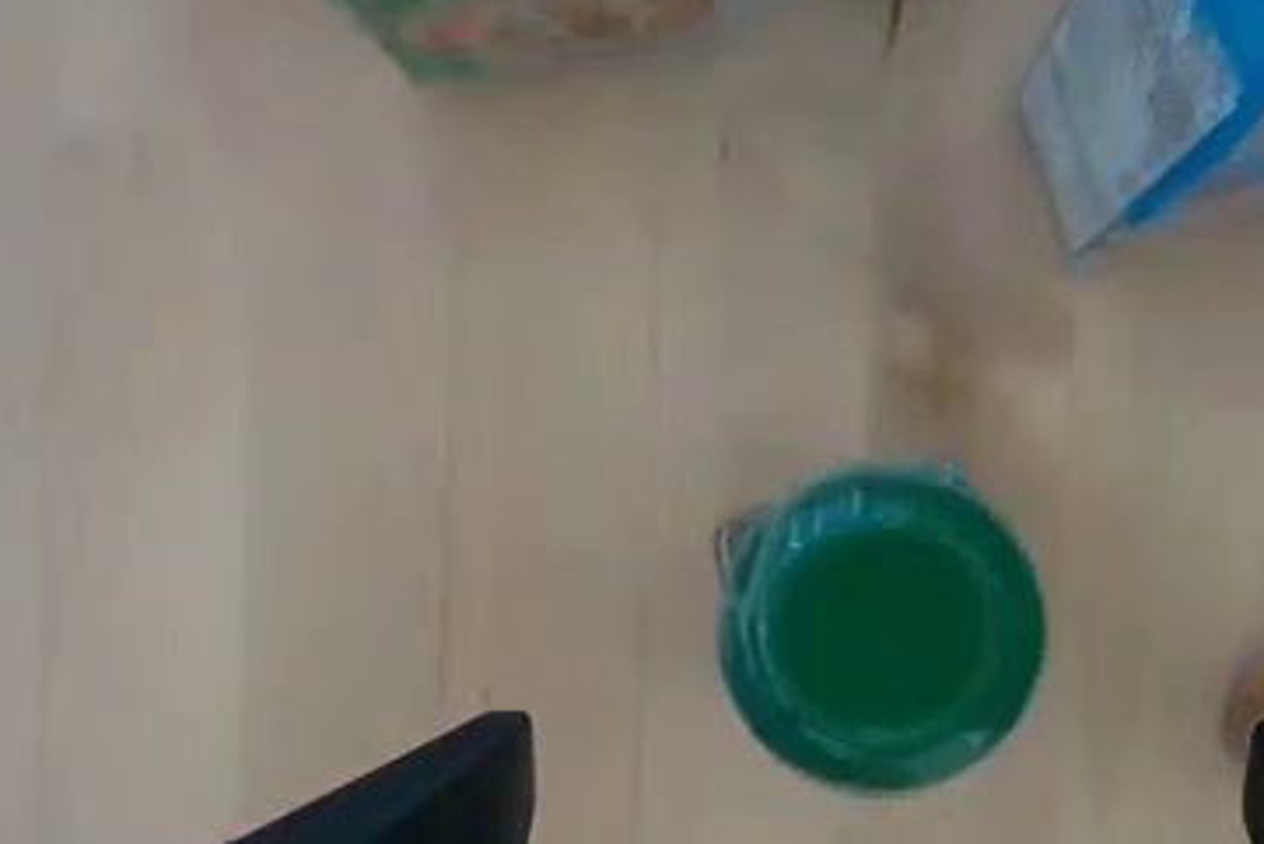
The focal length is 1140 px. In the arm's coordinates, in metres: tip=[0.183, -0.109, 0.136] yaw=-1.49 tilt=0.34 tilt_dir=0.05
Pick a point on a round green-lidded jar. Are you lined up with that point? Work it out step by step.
Round green-lidded jar: pixel (884, 597)
Spot straight below the gripper: (854, 709)
Gap right in the image ≈ 0.004 m
Gap up in the image ≈ 0.016 m
Image right, in the arm's axes = (cos(yaw), sin(yaw)) = (cos(-1.49), sin(-1.49)) = (0.081, -0.997)
Image up, in the arm's axes = (-sin(yaw), cos(yaw)) = (0.997, 0.081)
Move = gap right × image right + gap up × image up = 0.004 × (0.081, -0.997) + 0.016 × (0.997, 0.081) = (0.016, -0.003) m
New position = tip + move = (0.183, -0.109) + (0.016, -0.003) = (0.199, -0.112) m
Distance to move = √(0.016² + (-0.003)²) = 0.016 m
Lined up (within 0.02 m)? 0.016 < 0.02, so yes
